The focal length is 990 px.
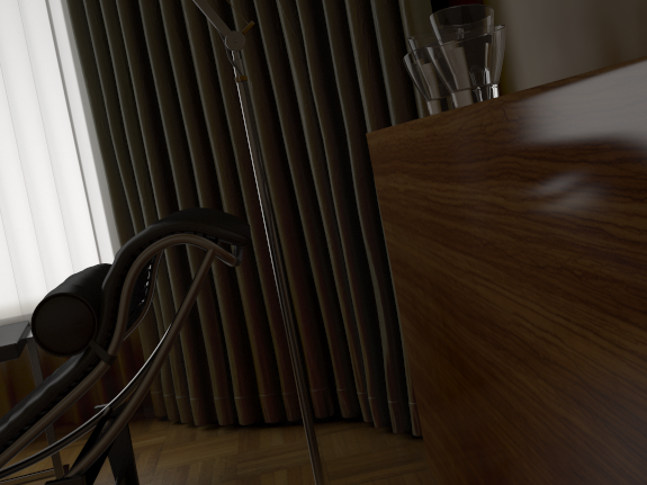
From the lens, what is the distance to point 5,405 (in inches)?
148

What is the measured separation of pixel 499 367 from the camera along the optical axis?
1336 millimetres

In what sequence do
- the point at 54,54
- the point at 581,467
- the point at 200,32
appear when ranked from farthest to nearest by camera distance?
the point at 54,54 → the point at 200,32 → the point at 581,467

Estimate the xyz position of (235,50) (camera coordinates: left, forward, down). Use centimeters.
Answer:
(22, 246, -48)

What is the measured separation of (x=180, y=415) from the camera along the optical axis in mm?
3568

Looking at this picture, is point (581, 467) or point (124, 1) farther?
point (124, 1)

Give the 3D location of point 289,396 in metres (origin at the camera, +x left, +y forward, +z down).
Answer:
(0.11, 3.30, 0.51)

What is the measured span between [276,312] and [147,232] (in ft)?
4.35

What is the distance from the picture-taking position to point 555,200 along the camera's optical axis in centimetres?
93

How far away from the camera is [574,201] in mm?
873

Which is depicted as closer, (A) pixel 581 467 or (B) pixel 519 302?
(A) pixel 581 467

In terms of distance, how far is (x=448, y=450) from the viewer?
1.99 metres

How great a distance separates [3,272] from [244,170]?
115cm

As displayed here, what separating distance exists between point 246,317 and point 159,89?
0.82m

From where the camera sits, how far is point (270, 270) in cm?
325

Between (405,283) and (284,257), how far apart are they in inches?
44.6

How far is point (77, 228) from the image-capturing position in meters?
3.76

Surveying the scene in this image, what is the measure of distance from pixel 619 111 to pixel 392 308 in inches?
86.7

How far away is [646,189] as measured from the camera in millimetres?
704

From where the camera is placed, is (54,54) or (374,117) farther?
(54,54)

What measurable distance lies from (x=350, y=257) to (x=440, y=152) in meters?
1.55

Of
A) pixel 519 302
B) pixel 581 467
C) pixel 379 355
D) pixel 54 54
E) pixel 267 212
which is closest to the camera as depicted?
pixel 581 467

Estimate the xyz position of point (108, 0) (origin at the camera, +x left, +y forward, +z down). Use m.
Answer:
(0.74, 3.44, -0.84)
